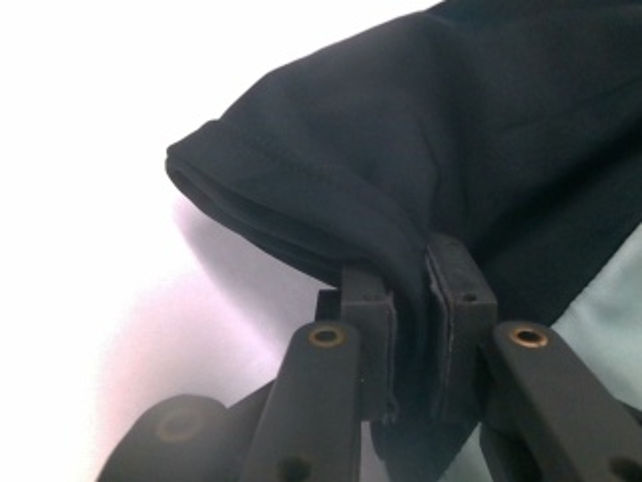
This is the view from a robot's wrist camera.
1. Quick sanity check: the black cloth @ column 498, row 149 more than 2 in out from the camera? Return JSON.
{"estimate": true}
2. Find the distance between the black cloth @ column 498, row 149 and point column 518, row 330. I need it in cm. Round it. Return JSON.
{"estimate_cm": 7}
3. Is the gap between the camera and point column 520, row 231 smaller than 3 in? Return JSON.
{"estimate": false}
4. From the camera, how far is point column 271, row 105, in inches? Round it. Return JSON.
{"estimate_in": 4}
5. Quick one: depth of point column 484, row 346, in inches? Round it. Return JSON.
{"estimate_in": 3}
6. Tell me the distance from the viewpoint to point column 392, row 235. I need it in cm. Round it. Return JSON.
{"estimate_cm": 9}
